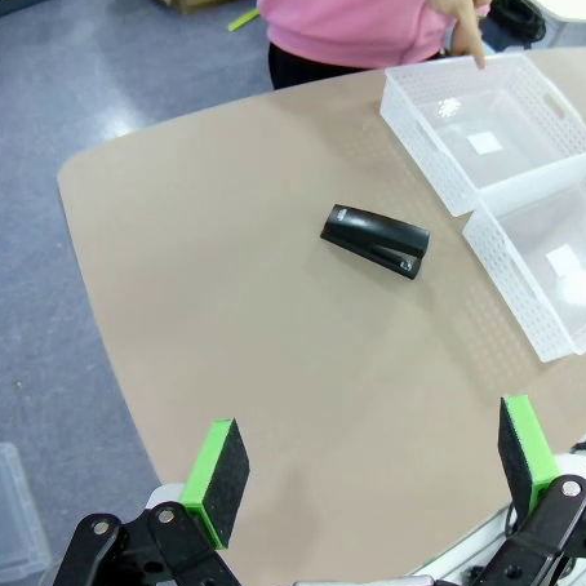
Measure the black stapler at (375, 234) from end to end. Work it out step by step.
True size ≈ 10.9 cm
Edges: (330, 214), (422, 256)
Size in pixels = √((422 − 330)² + (256 − 214)²) = 101 px
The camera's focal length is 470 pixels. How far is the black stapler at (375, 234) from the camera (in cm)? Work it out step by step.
Distance = focal length × true size / size in pixels = 470 × 10.9 / 101 = 50.7 cm
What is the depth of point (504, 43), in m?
1.664
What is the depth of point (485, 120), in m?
0.673
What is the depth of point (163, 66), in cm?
183.7
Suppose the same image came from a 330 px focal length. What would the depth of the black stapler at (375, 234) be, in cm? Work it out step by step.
Distance = focal length × true size / size in pixels = 330 × 10.9 / 101 = 35.6 cm
